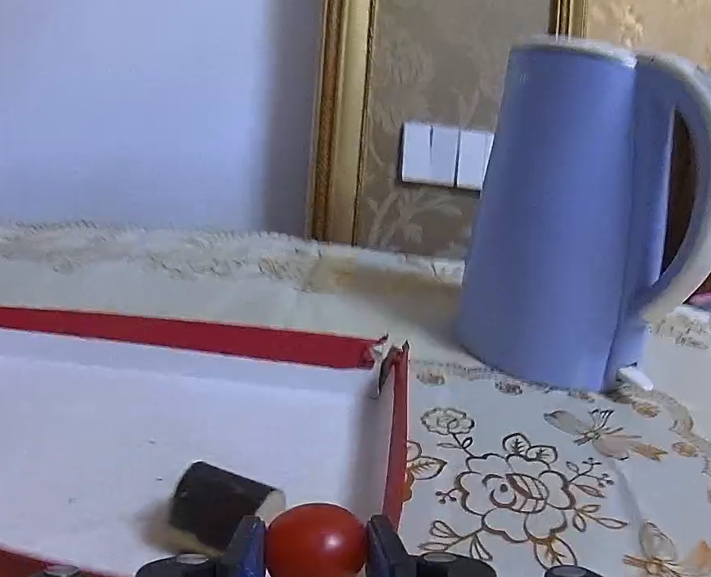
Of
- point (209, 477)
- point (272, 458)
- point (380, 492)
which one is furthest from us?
point (272, 458)

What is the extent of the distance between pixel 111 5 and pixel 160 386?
0.815m

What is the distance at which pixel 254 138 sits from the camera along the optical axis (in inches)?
37.30

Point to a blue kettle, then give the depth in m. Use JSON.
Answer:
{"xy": [582, 217], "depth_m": 0.355}

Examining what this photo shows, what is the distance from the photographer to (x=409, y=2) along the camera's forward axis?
32.62 inches

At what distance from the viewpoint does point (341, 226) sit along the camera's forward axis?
0.901m

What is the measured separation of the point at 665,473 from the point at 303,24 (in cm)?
84.8

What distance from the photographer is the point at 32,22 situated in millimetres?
843

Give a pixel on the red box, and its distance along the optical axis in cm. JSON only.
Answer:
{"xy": [83, 325], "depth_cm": 33.1}

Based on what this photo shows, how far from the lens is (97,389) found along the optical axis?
0.308 metres

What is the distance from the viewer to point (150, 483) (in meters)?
0.239

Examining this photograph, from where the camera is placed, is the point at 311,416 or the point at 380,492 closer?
the point at 380,492

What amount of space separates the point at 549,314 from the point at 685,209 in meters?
0.741

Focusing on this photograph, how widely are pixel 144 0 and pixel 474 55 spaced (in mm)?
533

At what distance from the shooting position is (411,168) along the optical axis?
0.896 m

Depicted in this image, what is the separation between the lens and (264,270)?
55.8cm

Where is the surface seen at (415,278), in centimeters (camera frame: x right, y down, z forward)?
(5.8, -1.1, 57.9)

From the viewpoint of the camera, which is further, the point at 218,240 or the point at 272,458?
the point at 218,240

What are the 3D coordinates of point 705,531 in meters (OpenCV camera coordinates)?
(0.177, 0.111, 0.240)
